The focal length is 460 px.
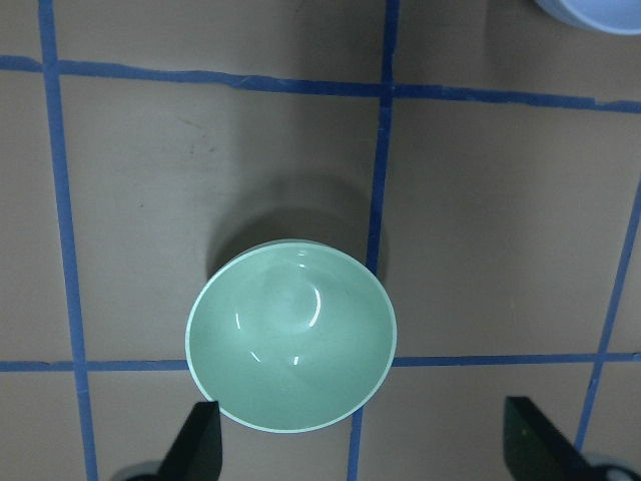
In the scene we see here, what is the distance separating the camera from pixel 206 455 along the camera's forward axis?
0.13 metres

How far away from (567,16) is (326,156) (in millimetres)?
186

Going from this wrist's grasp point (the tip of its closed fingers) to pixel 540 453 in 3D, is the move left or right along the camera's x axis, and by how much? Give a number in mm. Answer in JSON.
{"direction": "right", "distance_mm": 44}

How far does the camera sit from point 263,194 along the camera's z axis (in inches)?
14.45

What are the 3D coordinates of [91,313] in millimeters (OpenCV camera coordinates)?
(-187, 57, 376)

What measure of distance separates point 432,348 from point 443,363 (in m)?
0.02

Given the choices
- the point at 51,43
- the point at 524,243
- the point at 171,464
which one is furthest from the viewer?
the point at 524,243

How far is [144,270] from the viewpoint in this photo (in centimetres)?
37.1

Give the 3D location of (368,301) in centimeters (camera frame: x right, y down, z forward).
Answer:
(3.4, 4.5, 35.3)

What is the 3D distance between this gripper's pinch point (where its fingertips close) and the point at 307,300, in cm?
23.0

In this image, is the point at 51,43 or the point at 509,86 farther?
the point at 509,86

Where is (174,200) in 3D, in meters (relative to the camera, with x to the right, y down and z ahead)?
(-0.115, -0.032, 0.359)

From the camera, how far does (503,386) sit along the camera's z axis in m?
0.45

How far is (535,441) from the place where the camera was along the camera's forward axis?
0.12m

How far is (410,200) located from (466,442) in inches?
10.23

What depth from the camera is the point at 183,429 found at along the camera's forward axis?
127 millimetres

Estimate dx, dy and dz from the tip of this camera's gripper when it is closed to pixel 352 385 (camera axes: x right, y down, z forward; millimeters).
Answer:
(10, 55, 205)

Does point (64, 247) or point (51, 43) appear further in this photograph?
point (64, 247)

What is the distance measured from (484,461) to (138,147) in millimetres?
444

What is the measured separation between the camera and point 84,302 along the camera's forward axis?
37.2 centimetres

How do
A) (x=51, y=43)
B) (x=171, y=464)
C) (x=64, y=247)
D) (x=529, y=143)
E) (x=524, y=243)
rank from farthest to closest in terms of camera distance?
(x=524, y=243) → (x=529, y=143) → (x=64, y=247) → (x=51, y=43) → (x=171, y=464)

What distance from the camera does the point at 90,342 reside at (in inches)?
15.07

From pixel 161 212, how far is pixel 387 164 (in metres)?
0.18

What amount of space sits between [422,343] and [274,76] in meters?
0.26

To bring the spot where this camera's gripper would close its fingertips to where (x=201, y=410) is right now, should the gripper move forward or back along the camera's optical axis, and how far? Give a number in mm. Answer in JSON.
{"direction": "back", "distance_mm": 23}

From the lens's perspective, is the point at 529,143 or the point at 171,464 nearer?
the point at 171,464

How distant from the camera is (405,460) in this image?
46.3 centimetres
